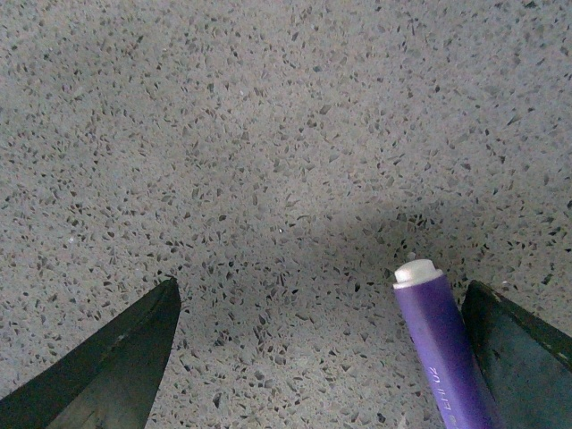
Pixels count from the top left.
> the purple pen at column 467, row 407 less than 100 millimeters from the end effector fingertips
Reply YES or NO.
YES
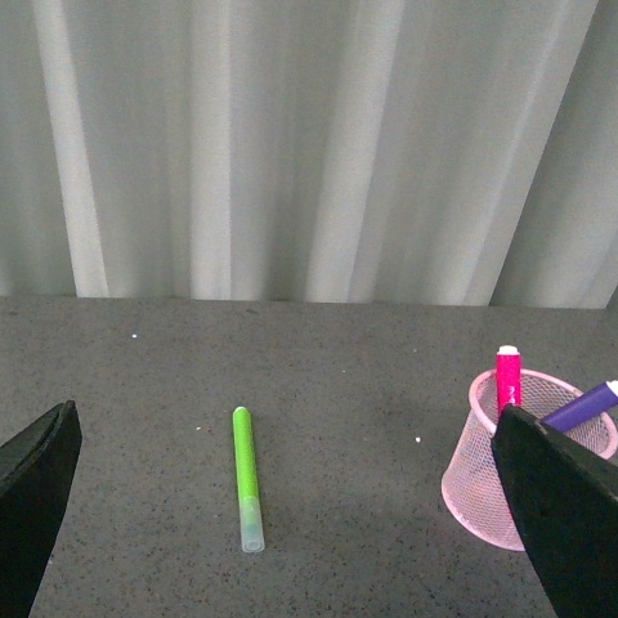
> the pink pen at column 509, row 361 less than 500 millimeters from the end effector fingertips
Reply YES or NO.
YES
